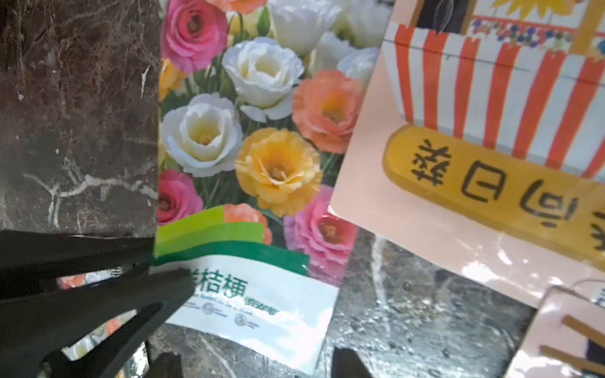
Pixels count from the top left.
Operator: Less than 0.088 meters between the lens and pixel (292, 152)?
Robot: no
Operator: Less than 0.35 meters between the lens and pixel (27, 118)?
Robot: yes
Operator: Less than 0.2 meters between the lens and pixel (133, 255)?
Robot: yes
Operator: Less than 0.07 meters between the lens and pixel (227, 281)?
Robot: no
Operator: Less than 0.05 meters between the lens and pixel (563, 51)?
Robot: no
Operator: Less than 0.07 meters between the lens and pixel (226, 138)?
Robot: no
